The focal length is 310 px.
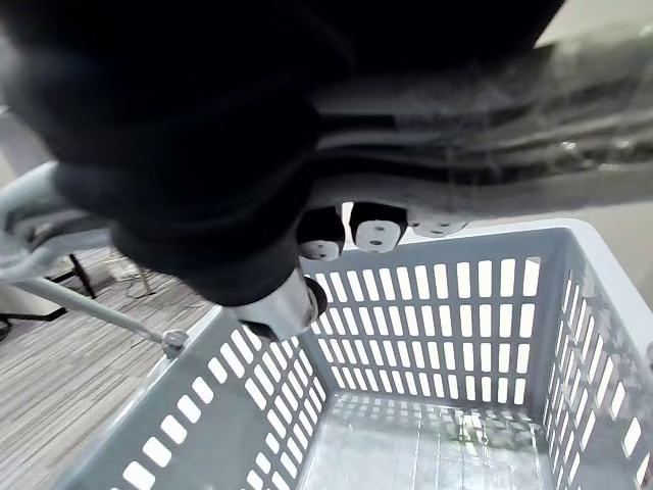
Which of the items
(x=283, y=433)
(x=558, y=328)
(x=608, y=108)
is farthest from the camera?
(x=283, y=433)

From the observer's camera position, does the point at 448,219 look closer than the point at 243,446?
Yes

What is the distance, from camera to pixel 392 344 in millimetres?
310

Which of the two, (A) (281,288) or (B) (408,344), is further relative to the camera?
(B) (408,344)

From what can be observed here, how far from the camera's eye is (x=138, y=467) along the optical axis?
187 millimetres

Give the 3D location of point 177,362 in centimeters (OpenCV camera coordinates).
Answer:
(-9.7, 7.3, 21.2)

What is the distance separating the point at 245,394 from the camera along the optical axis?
0.26 m

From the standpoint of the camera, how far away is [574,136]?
6.5cm

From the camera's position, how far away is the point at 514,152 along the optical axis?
0.226ft

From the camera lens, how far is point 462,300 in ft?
0.83

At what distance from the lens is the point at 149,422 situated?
18.6 centimetres

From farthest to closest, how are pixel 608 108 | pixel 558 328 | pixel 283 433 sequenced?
pixel 283 433 → pixel 558 328 → pixel 608 108

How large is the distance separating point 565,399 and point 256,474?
0.25m

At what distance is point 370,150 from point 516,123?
31 mm

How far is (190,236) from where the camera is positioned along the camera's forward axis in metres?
0.06

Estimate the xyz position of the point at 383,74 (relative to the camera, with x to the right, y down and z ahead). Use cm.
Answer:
(1.2, -3.3, 5.6)

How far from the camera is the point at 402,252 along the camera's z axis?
25.0 centimetres

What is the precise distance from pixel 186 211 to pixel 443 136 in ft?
0.17

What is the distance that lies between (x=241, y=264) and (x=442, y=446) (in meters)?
0.31

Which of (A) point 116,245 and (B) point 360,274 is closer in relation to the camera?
(A) point 116,245

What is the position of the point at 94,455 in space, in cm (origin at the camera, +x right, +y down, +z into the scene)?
(-12.5, 11.1, 17.0)

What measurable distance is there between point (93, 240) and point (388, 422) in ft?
1.05
